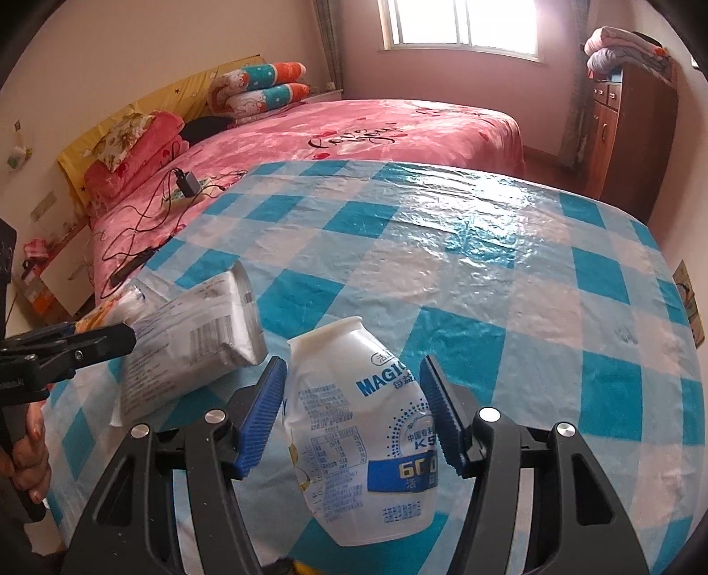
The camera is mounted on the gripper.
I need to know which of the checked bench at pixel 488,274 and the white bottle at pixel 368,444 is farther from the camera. The checked bench
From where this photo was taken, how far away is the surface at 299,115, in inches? About 52.3 inches
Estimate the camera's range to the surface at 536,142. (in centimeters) About 164.8 centimeters
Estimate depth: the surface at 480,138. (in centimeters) About 73.2 centimeters
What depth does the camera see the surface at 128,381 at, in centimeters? About 13.6 centimeters
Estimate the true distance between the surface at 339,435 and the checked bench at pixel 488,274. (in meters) About 0.154 meters
